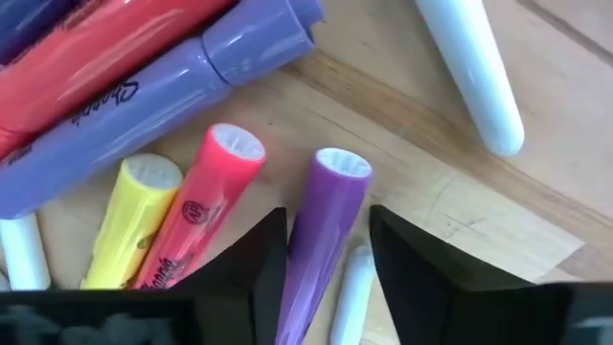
The purple marker seen at [321, 230] appears at a camera distance of 91 mm.
The lateral move that lines the hand up with the purple marker seen at [321, 230] is 6 mm left.
